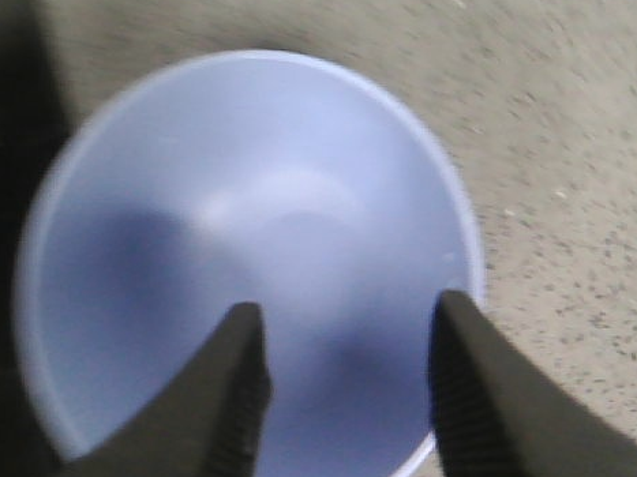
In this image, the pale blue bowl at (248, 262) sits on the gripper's left.
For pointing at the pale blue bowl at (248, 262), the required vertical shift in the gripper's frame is down.
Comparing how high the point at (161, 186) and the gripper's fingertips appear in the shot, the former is higher.
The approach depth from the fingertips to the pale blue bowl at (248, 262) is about 145 mm.
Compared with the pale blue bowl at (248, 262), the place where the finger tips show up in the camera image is lower.
